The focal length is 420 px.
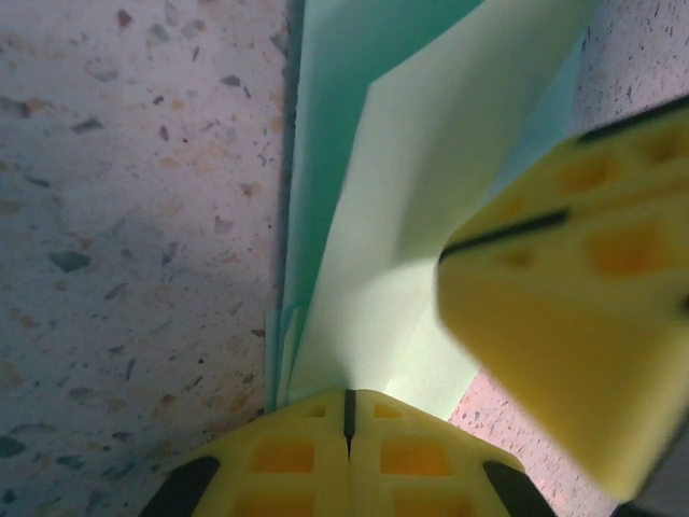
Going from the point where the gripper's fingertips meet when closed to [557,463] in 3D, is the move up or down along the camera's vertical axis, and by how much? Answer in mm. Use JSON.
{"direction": "down", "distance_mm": 64}

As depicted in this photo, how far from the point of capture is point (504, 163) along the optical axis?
0.361 ft

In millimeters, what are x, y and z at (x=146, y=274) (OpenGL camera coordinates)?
(-29, -2, -62)

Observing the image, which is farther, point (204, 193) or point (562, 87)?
point (562, 87)

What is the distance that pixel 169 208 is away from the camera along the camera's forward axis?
0.201 feet

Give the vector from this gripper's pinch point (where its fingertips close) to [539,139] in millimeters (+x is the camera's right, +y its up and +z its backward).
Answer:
(54, 68, -25)

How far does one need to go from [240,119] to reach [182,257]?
23mm

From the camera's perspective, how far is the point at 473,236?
0.239 feet

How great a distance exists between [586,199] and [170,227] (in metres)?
0.06

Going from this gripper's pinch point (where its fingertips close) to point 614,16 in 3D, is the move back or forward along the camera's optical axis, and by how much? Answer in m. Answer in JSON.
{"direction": "forward", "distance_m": 0.033}

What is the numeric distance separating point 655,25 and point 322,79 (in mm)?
143

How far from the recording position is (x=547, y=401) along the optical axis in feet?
0.20

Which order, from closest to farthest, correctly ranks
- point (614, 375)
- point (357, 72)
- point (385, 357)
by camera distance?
point (614, 375) → point (357, 72) → point (385, 357)

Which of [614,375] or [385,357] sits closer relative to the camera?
[614,375]

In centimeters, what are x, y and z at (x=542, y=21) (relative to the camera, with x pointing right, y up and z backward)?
(5.0, 6.0, -10.4)

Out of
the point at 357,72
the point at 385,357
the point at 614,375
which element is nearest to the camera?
the point at 614,375

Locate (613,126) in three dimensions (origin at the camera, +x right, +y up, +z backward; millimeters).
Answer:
(51, 25, -79)

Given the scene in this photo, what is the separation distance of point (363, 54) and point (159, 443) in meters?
0.08

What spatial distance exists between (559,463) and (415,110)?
0.20 metres

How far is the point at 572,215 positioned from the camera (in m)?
0.06

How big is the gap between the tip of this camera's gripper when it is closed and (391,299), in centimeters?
2.7

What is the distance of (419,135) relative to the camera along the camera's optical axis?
0.290 feet

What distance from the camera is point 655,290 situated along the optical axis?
0.05 m

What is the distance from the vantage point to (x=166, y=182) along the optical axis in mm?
60

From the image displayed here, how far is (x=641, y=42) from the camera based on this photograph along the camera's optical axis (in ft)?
0.46

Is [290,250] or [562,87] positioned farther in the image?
[562,87]

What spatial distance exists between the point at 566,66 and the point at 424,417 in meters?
0.10
